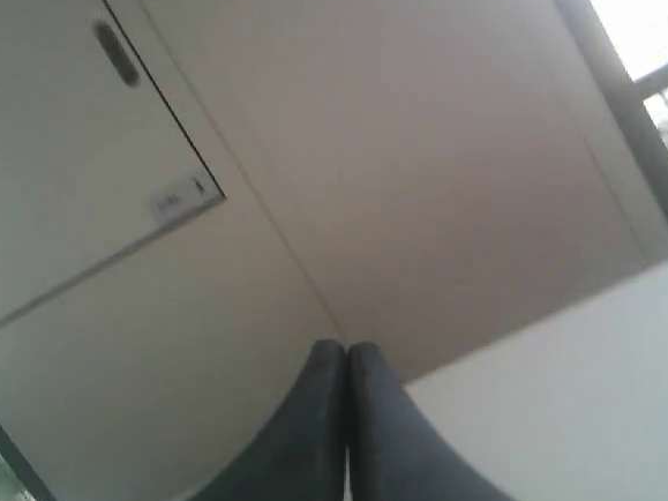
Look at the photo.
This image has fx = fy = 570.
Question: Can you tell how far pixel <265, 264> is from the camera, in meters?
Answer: I'd say 0.772 meters.

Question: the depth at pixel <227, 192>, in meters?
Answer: Maybe 0.751 meters.

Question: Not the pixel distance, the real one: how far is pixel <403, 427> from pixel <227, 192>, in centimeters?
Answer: About 69.1 centimeters, straight-line.

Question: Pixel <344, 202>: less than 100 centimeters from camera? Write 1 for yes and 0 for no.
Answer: 1

